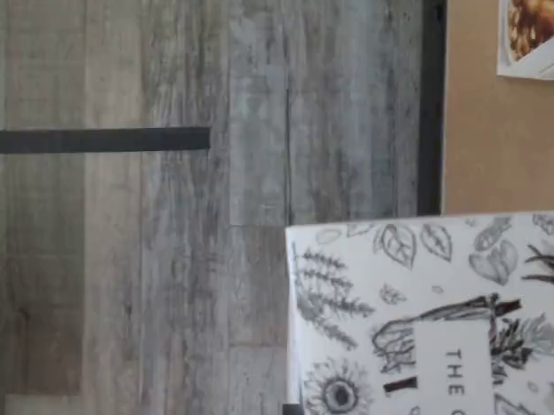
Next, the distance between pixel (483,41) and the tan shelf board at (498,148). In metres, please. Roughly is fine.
They're about 0.07 m apart.
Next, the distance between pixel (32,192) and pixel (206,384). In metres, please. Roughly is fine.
They're about 0.21 m apart.
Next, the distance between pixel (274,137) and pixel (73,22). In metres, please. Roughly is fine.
They're about 0.19 m apart.
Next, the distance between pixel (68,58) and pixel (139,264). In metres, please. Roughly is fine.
They're about 0.18 m apart.
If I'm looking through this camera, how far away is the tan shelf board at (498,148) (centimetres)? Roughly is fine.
It's about 35 cm away.
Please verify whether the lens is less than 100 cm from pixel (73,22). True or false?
True.
